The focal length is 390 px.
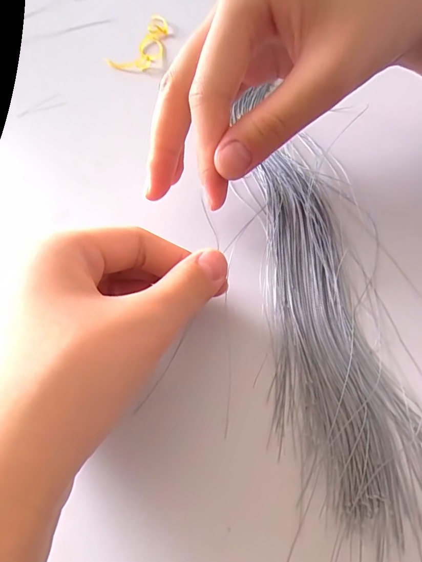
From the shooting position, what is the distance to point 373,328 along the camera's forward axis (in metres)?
0.172

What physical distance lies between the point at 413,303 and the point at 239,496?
0.115 m

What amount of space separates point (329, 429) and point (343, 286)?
0.223 ft

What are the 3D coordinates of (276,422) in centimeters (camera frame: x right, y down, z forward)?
(2.6, 5.7, 15.4)

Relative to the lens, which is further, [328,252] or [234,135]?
[328,252]

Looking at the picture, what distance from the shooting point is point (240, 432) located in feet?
0.504

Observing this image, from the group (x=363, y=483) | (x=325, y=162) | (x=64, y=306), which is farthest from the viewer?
(x=325, y=162)

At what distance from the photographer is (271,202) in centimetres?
21.7

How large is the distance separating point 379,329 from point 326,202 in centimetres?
7.8

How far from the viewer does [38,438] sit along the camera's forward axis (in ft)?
0.283

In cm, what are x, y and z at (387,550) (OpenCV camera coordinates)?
(5.9, 9.0, 12.9)

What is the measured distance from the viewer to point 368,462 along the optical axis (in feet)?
0.467

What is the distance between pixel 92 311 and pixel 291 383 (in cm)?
9.1

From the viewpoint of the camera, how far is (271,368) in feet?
0.542

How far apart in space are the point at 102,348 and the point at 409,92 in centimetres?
21.9

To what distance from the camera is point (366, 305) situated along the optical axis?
17.9cm

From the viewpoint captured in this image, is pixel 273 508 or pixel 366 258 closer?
pixel 273 508

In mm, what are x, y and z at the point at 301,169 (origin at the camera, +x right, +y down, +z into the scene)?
(53, -66, 227)

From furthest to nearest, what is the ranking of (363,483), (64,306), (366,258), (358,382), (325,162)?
(325,162) > (366,258) > (358,382) > (363,483) > (64,306)

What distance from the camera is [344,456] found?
0.144 meters

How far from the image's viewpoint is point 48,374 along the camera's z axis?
0.093 meters

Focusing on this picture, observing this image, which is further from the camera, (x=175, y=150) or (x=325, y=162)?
(x=325, y=162)

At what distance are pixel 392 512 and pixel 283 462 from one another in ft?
0.129
